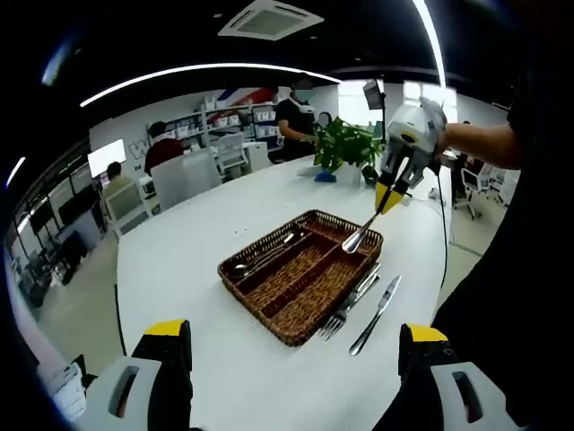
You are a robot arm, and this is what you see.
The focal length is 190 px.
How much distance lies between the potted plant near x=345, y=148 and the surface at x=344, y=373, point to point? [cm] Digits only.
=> 79.4
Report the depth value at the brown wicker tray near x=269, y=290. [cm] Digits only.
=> 40.1
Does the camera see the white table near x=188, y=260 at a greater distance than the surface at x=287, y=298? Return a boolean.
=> True
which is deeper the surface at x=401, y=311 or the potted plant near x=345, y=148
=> potted plant near x=345, y=148
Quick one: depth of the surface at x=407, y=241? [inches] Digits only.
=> 20.1
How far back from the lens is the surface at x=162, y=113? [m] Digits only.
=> 3.201
